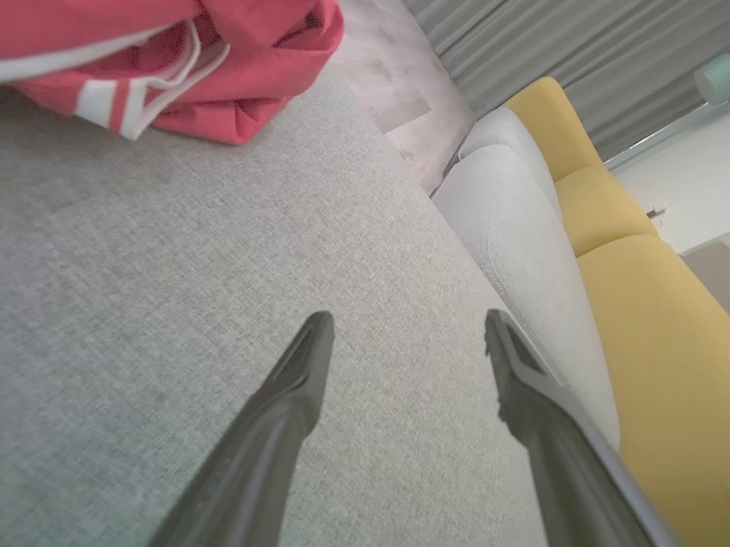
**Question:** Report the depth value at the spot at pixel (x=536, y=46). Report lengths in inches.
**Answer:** I'd estimate 118.7 inches.

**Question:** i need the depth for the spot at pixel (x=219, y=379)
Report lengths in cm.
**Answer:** I'd estimate 13.8 centimetres.

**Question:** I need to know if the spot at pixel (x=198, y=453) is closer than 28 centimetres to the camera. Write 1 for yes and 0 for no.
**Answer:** 1

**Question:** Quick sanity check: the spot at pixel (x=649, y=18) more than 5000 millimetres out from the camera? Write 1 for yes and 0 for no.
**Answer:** 0

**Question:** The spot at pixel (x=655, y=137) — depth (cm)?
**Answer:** 288.3 centimetres from the camera.

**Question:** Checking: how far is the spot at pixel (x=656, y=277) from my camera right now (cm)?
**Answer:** The depth is 112.7 centimetres.

